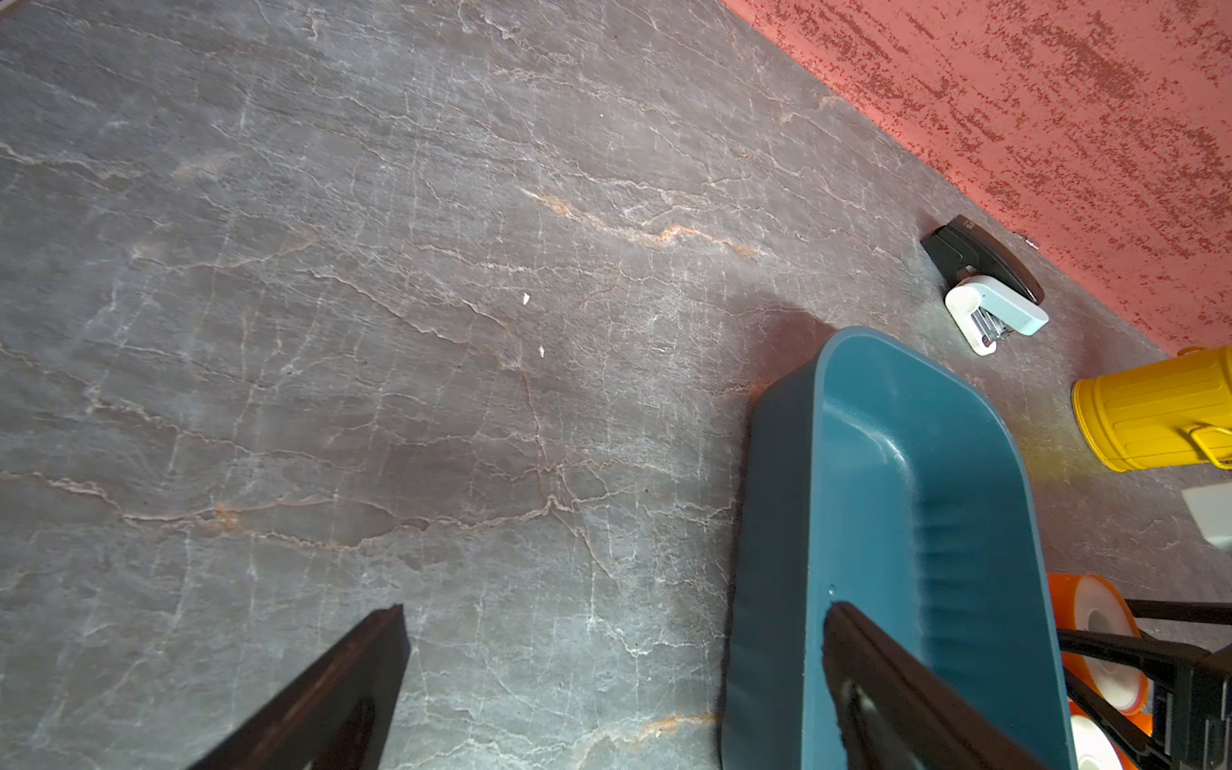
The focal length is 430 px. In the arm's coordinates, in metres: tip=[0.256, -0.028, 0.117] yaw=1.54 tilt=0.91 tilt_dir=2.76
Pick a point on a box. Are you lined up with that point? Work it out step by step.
Box: at (888, 507)
Where the gripper would land if lowered vertically: (512, 593)
Gap right in the image ~ 0.242 m
Gap up in the image ~ 0.041 m
Image right, in the arm's axes = (cos(yaw), sin(yaw)) = (cos(1.54), sin(1.54)) = (0.031, 1.000)
Image up, in the arm's axes = (-sin(yaw), cos(yaw)) = (-1.000, 0.031)
Move = gap right * image right + gap up * image up = 0.242 * (0.031, 1.000) + 0.041 * (-1.000, 0.031) = (-0.033, 0.243) m
Goal = tip + move = (0.256, -0.028) + (-0.033, 0.243) = (0.223, 0.215) m
Distance to move = sqrt((-0.033)**2 + 0.243**2) = 0.245 m
Lined up (within 0.02 m)? 0.245 >= 0.02, so no
